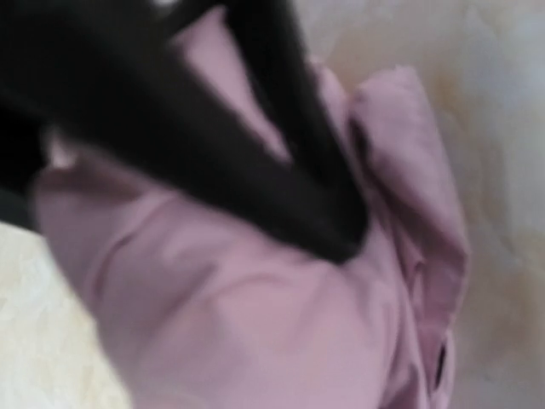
Input: What is the distance between the camera and the pink fabric located at [212, 323] in mm?
Output: about 66 mm
Input: From the camera, how far is pixel [406, 263] in mm?
Output: about 99 mm
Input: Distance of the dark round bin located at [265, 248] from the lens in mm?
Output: I'd need a view that shows the dark round bin, and this one doesn't.
